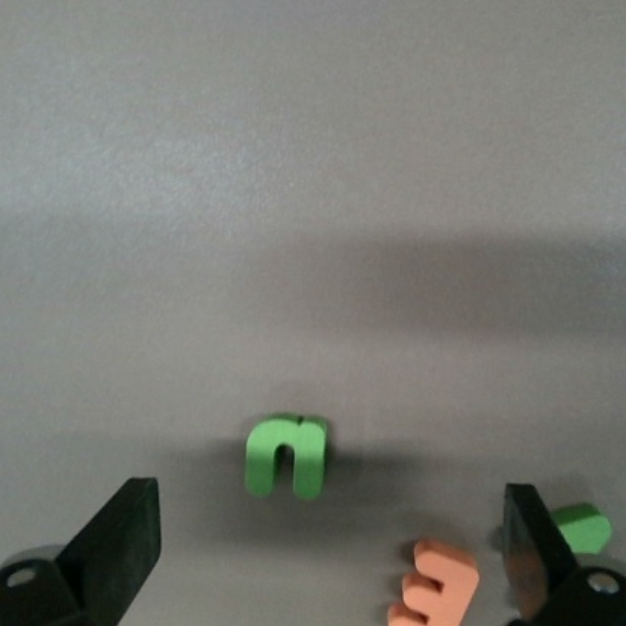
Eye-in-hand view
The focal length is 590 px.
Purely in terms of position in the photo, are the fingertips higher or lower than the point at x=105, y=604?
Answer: Higher.
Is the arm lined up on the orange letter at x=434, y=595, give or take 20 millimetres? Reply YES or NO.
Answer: NO.
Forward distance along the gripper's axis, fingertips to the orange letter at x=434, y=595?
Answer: 1.4 centimetres.
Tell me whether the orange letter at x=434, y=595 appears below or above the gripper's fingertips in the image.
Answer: Below.
